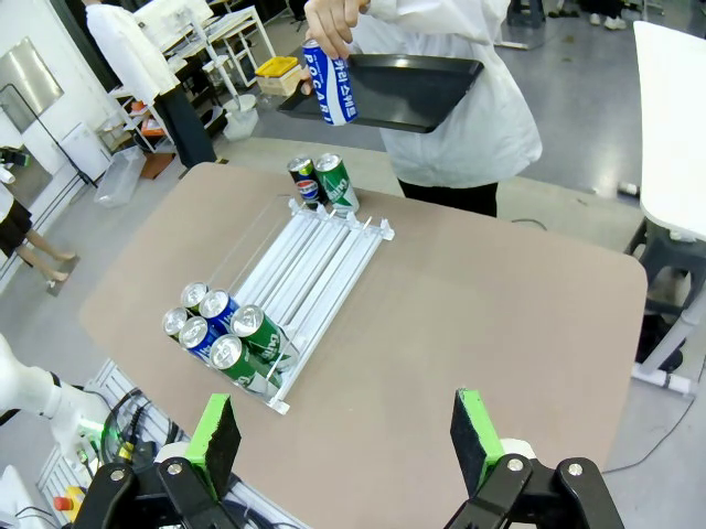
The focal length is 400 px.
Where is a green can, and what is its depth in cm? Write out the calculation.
Location: (250, 324)
Endpoints: (253, 350), (277, 326)
Size in pixels = sqrt((277 - 253)^2 + (350 - 326)^2) = 34 px
Real size ≈ 5.0 cm
Depth = focal length * real size / size in pixels = 400 * 5.0 / 34 = 58.8 cm
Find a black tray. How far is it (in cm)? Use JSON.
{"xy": [403, 93], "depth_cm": 72.6}
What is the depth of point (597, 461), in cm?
42.6
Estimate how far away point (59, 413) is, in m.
0.717
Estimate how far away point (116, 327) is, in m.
0.832
